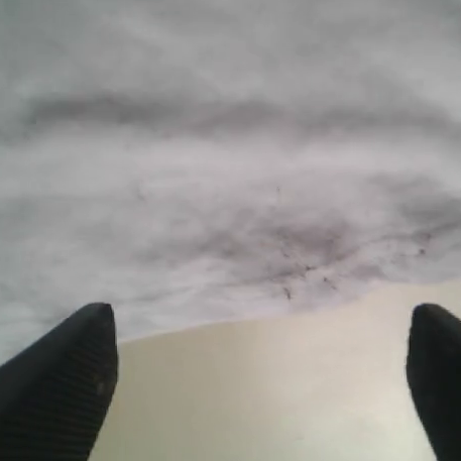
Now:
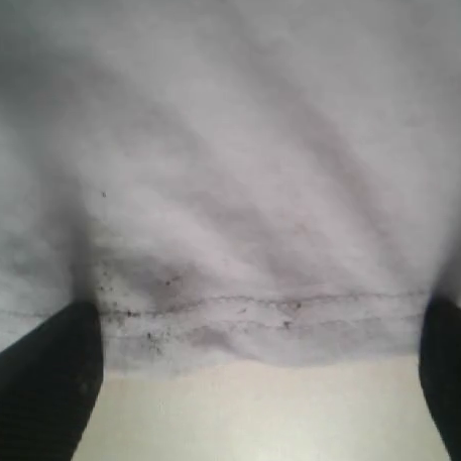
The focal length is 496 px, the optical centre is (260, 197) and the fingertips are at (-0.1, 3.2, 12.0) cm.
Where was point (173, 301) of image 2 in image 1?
[337, 252]
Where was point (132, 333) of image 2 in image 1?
[313, 281]
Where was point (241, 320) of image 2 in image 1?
[388, 254]
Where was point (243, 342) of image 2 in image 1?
[393, 270]
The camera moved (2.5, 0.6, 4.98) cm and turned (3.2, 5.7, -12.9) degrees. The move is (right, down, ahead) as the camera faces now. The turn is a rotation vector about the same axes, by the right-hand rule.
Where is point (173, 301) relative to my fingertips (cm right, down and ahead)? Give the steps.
In image 1: (337, 252)
Lens distortion: small
Without the rotation = (337, 252) rotated by (-3.2, -5.7, 12.9) degrees = (271, 290)
Shift in x = 271 - 173 = 98 px
Pixels from centre = 271 - 260 = 11 px
Depth = (focal length * move right - pixels from centre * move ahead) / shift = (496 * 2.5 - 11 * 4.98) / 98 = (1240 - 54.78) / 98 = 1185.22 / 98 = 12.1 cm
Right of the camera = (x - centre x) * depth / focal length = (173 - 260) * 12.1 / 496 = -2.1 cm
Down from the camera = (y - centre y) * depth / focal length = (301 - 197) * 12.1 / 496 = 2.5 cm
From the fingertips = (right, down, depth) - fingertips = (-2.1, 2.5, 12.1) - (-0.1, 3.2, 12.0) = (-2.0, -0.7, 0.1) cm
Between the fingers? maybe
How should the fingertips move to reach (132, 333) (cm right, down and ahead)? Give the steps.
In image 1: (313, 281)
Lens distortion: small
Without the rotation = (313, 281) rotated by (-3.2, -5.7, 12.9) degrees = (241, 314)
Shift in x = 241 - 132 = 109 px
Pixels from centre = 241 - 260 = -19 px
Depth = (focal length * move right - pixels from centre * move ahead) / shift = (496 * 2.5 - (-19) * 4.98) / 109 = (1240 - (-94.62)) / 109 = 1334.62 / 109 = 12.2 cm
Right of the camera = (x - centre x) * depth / focal length = (132 - 260) * 12.2 / 496 = -3.1 cm
Down from the camera = (y - centre y) * depth / focal length = (333 - 197) * 12.2 / 496 = 3.3 cm
From the fingertips = (right, down, depth) - fingertips = (-3.1, 3.3, 12.2) - (-0.1, 3.2, 12.0) = (-3.0, 0.1, 0.2) cm
Between the fingers? maybe
